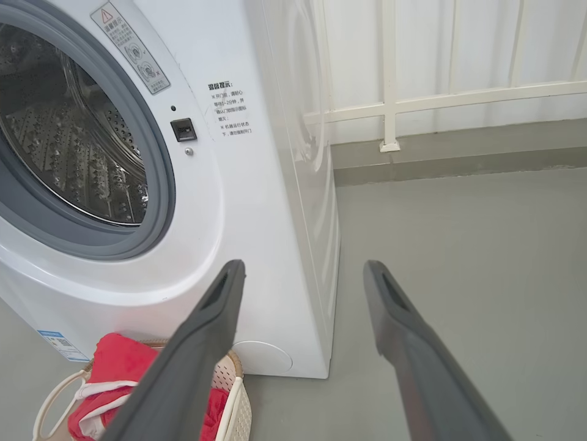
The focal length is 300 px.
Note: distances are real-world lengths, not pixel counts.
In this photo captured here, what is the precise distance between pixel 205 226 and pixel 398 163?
2.914 ft

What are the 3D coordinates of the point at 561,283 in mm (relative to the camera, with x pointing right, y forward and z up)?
(568, 606, -133)

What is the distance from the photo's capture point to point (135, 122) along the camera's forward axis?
31.6 cm

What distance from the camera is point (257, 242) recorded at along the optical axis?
35.6cm

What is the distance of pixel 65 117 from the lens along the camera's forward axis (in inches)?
26.31

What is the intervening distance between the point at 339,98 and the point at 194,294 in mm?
1003

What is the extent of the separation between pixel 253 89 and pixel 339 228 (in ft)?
2.139

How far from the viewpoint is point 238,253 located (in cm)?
36.9

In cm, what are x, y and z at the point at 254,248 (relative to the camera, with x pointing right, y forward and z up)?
(-4.9, 36.2, -3.5)

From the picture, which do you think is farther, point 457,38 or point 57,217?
point 457,38

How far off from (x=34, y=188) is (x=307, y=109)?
0.458m

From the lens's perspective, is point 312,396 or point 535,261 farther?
point 535,261

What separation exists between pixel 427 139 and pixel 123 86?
1.173m

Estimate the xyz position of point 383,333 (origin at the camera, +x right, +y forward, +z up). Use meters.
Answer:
(0.026, 0.084, -0.033)

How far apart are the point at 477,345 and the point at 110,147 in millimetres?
919

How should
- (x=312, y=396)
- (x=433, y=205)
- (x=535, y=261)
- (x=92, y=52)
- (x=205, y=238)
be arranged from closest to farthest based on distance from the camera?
(x=92, y=52), (x=205, y=238), (x=312, y=396), (x=535, y=261), (x=433, y=205)

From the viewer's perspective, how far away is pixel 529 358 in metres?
0.489

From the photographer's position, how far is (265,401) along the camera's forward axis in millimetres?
512

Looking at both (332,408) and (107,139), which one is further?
(107,139)

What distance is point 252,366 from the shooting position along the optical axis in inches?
20.28

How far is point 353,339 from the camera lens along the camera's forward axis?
592mm

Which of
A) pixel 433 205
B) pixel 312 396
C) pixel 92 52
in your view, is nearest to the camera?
pixel 92 52

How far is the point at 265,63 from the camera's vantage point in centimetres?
26.8
